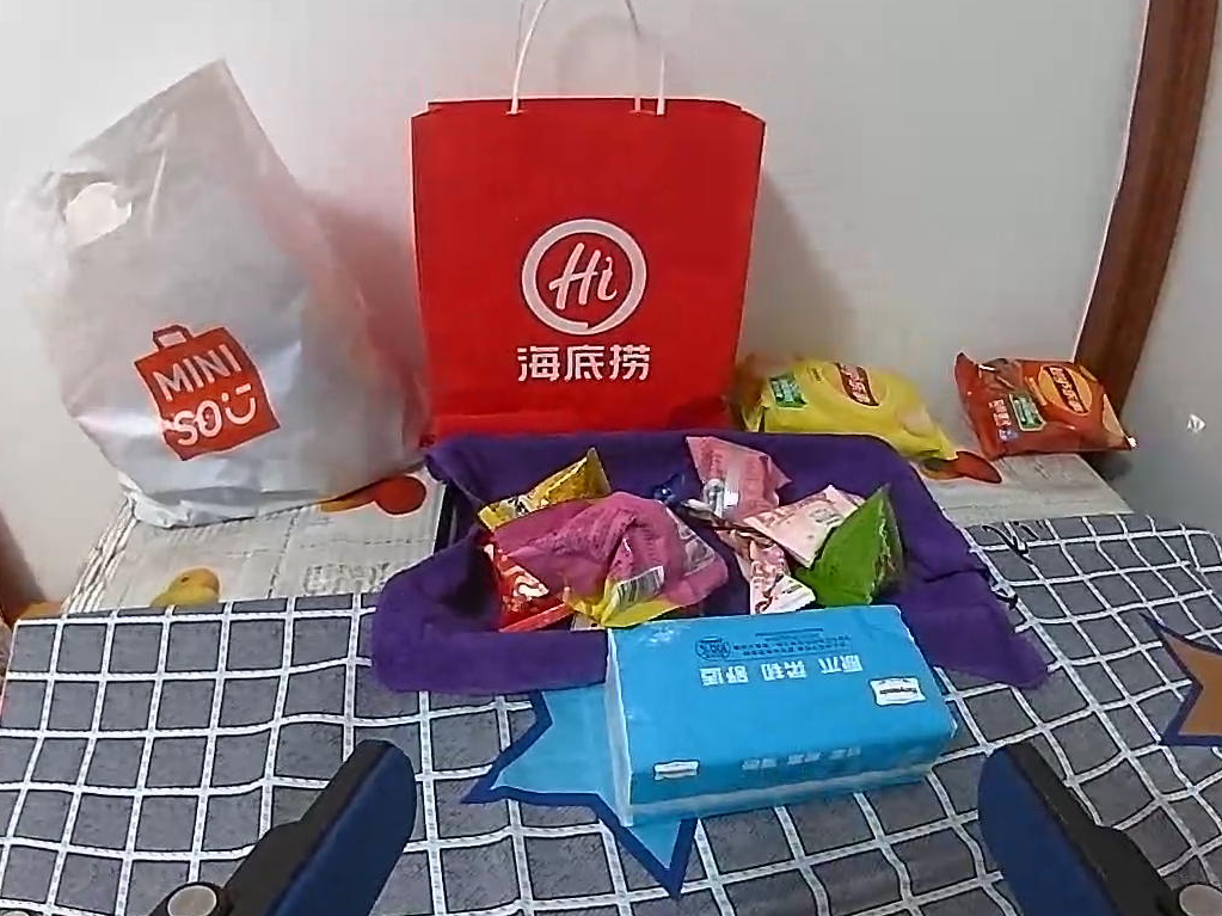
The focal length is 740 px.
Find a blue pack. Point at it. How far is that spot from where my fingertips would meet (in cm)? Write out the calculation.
Where the fingertips would meet: pixel (695, 737), depth ~ 13.1 cm
Blue pack: pixel (719, 709), depth ~ 32.0 cm
Ahead = object depth - fingertip depth = 32.0 - 13.1 = 18.9 cm
Right of the fingertips ~ 1.0 cm
Down from the fingertips ~ 3.8 cm
Straight-line distance = sqrt(ahead**2 + right**2 + down**2) = sqrt(18.9**2 + 1.0**2 + 3.8**2) = 19.3 cm
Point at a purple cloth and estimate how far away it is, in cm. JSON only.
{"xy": [434, 629], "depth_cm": 36.3}
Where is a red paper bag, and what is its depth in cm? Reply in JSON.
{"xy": [579, 231], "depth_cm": 45.1}
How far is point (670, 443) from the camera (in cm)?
54.5
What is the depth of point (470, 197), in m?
0.419
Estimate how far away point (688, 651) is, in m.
0.344
